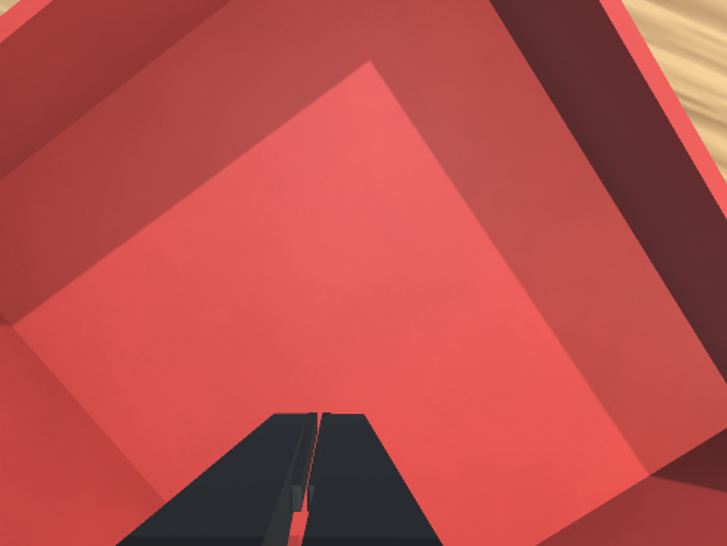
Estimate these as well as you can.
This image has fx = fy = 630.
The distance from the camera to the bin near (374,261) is 0.24 m.
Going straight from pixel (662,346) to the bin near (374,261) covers 0.12 m.
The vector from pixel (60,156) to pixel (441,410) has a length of 0.17 m.
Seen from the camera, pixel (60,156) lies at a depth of 0.23 m.
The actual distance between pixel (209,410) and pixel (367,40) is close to 0.15 m.
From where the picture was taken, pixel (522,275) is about 0.24 m away.
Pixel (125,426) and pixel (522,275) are 0.17 m apart.
